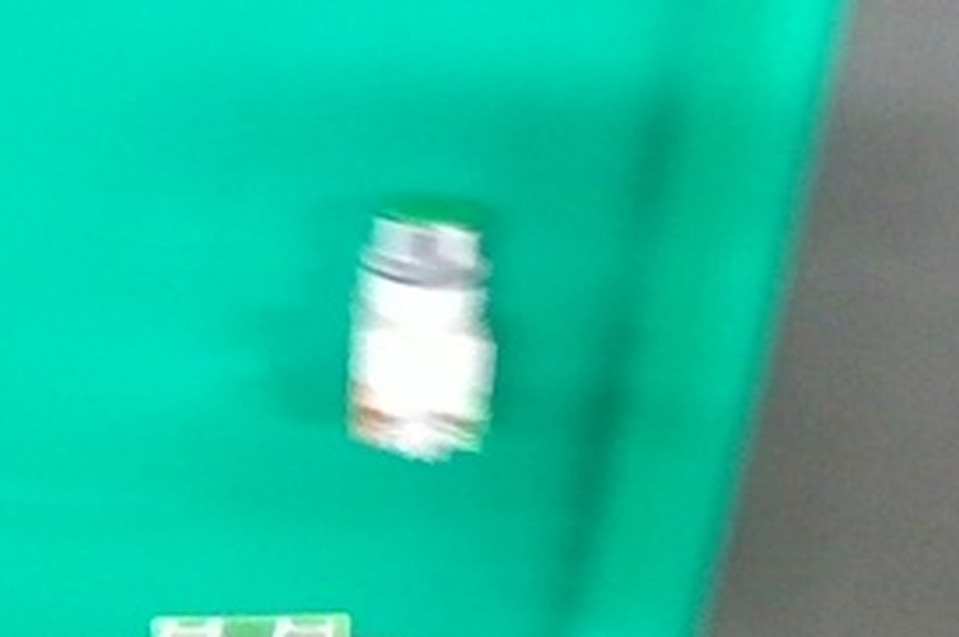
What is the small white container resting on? It is on a bright green surface.
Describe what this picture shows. A blurry view of a small white vial-like container with a silver neck and green top on a bright green surface, with a grey area to the right and part of a green-and-white patterned item at the bottom edge.
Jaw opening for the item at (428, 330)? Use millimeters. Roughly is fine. Approximately 35 millimetres.
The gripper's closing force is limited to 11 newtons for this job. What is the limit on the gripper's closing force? The closing force is limited to 11 newtons.
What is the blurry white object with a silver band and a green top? A small bottle or vial
